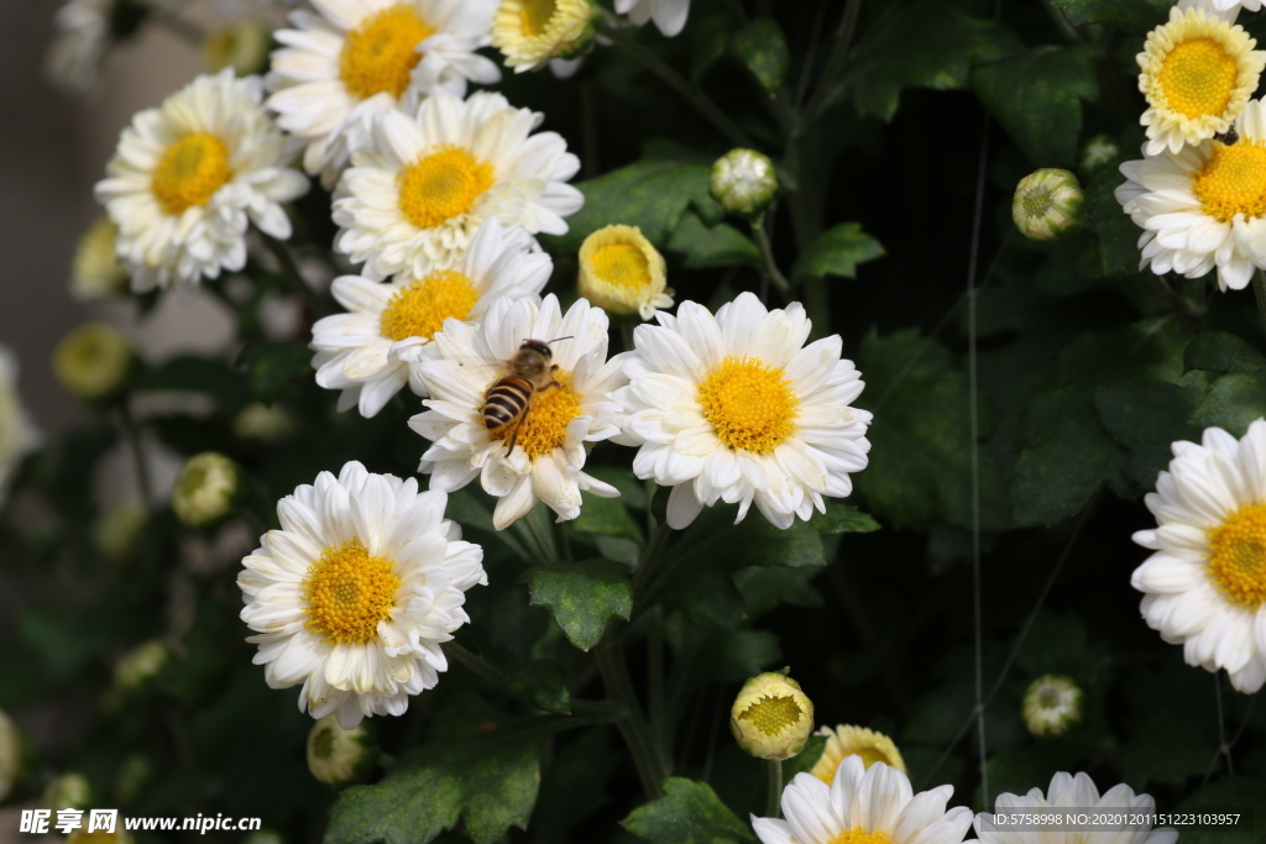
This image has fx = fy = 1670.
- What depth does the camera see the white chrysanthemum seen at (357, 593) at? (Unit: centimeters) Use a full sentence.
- The white chrysanthemum seen at (357, 593) has a depth from the camera of 21.7 cm.
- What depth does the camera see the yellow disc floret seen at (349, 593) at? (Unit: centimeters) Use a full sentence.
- The yellow disc floret seen at (349, 593) has a depth from the camera of 21.7 cm.
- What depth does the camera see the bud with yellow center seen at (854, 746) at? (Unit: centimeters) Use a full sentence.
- The bud with yellow center seen at (854, 746) has a depth from the camera of 23.7 cm.
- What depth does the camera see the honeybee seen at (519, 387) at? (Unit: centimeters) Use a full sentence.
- The honeybee seen at (519, 387) has a depth from the camera of 21.2 cm.
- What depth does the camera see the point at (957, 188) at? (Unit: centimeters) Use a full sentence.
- The point at (957, 188) has a depth from the camera of 30.7 cm.
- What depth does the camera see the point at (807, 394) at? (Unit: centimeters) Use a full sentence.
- The point at (807, 394) has a depth from the camera of 21.7 cm.
